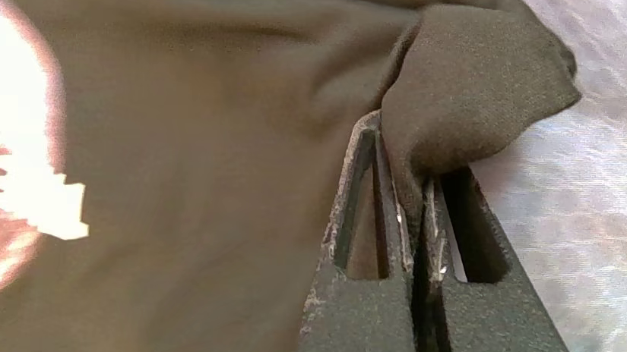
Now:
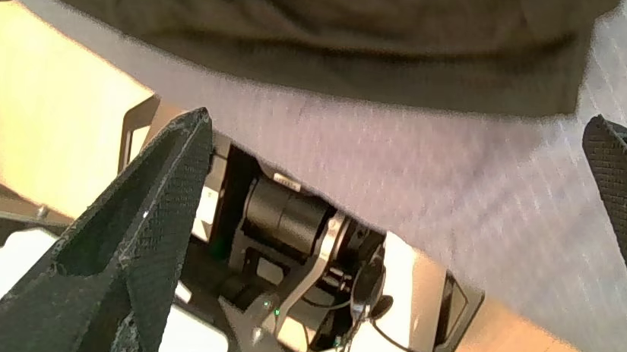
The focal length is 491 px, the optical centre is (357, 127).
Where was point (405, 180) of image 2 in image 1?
out of view
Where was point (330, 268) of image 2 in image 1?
out of view
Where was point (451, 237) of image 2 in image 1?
out of view
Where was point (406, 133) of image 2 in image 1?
out of view
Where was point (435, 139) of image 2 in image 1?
out of view
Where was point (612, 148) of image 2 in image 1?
on the gripper
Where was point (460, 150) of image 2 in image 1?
out of view
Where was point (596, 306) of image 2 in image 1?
out of view
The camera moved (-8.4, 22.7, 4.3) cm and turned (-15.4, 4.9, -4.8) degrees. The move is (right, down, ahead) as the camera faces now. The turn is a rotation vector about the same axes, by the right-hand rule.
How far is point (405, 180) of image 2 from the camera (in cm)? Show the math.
In image 1: out of view, so can't triangulate
Depth ≈ 22.1 cm
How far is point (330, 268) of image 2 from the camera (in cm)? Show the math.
In image 1: out of view, so can't triangulate
Depth ≈ 73.2 cm
